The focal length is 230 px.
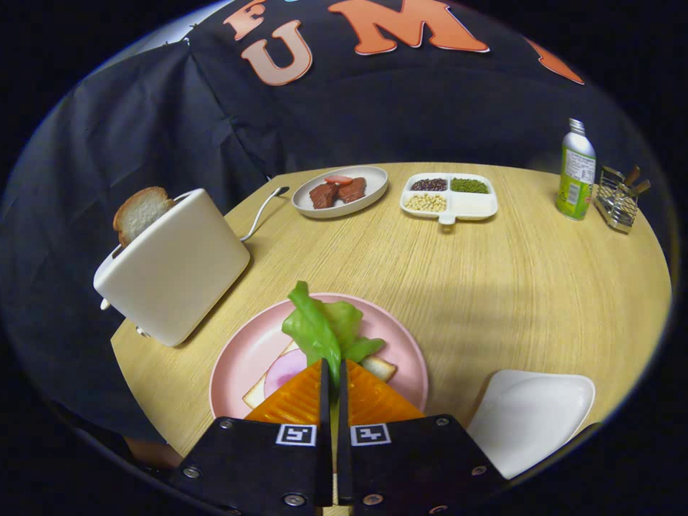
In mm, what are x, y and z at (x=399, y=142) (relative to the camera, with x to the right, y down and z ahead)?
(166, -391, 606)

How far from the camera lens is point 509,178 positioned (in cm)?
36.5

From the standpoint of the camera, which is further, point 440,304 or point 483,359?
point 440,304

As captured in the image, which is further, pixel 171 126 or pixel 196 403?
pixel 171 126

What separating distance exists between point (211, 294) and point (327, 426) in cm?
28.6

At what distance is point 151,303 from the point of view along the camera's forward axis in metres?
0.210

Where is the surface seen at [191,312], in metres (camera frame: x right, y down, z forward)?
(-0.206, 0.082, 0.262)

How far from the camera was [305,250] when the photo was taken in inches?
14.22

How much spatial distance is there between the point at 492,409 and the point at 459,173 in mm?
482

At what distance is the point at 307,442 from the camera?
51mm

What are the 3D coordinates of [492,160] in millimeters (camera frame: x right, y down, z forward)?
(395, -301, 480)

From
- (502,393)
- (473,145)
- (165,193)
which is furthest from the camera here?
(473,145)

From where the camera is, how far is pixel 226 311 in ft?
0.992

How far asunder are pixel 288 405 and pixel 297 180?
67.0cm

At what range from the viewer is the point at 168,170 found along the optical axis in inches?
28.29

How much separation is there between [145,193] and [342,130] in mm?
657

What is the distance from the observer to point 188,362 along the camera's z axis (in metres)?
0.239

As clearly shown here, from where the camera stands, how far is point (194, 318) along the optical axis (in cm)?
26.7

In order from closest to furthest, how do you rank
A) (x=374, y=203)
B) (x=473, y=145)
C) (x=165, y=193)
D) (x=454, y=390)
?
(x=454, y=390), (x=165, y=193), (x=374, y=203), (x=473, y=145)

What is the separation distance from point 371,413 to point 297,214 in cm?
43.4

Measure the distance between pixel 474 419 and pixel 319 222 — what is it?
1.283 ft

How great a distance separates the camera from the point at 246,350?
218 millimetres

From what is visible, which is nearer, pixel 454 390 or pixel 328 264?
pixel 454 390
